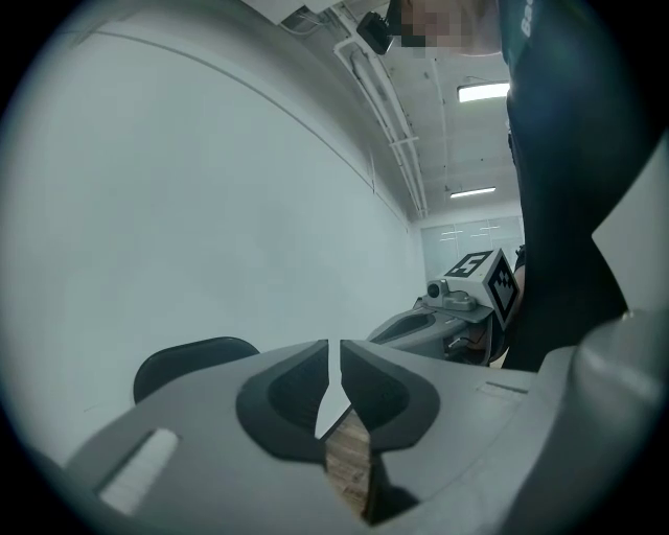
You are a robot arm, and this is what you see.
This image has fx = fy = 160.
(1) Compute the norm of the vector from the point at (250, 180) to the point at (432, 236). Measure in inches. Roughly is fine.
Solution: roughly 184 inches
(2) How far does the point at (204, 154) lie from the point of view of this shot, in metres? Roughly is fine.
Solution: roughly 0.38 metres
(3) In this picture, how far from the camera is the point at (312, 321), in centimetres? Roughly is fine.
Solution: roughly 77 centimetres
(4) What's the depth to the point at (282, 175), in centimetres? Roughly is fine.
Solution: roughly 67 centimetres
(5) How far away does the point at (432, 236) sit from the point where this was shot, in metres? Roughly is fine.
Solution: roughly 4.00 metres
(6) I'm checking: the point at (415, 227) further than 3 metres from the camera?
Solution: yes
